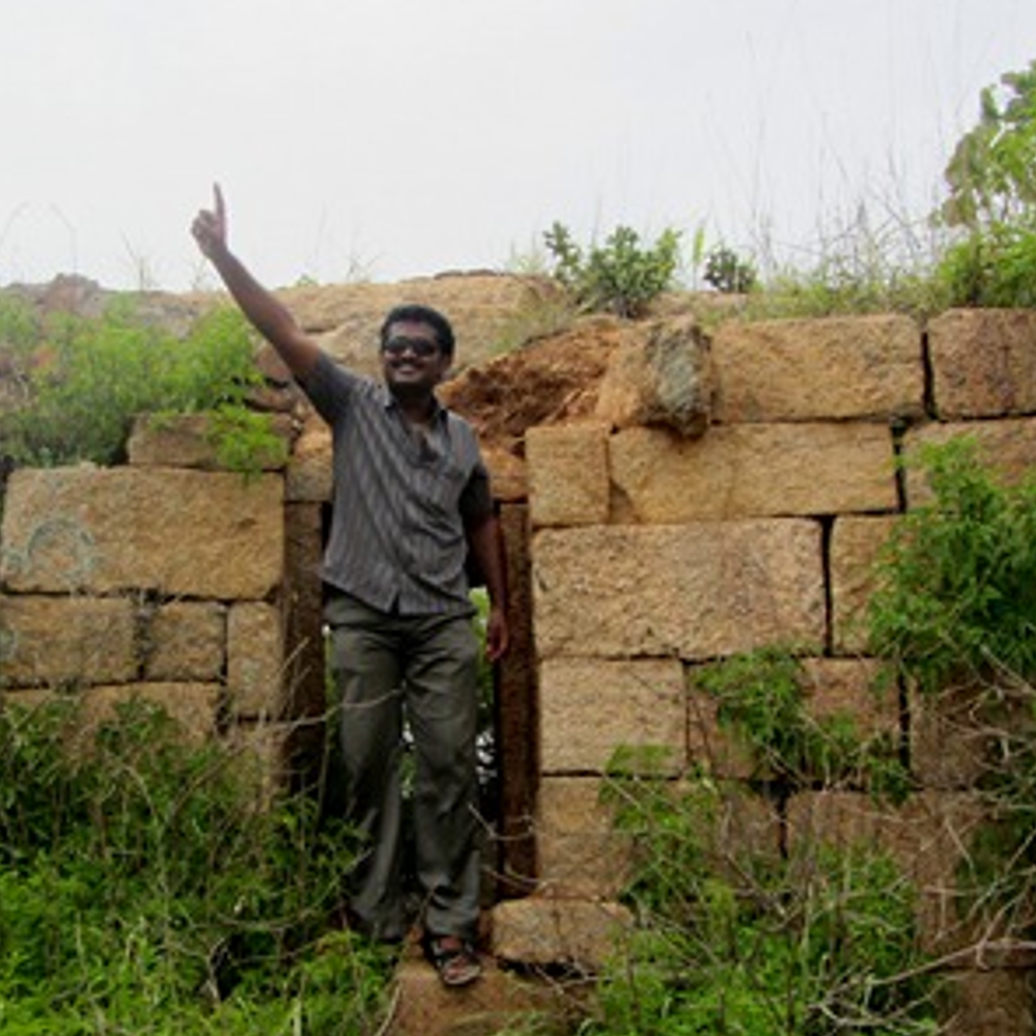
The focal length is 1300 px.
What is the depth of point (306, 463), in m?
5.344
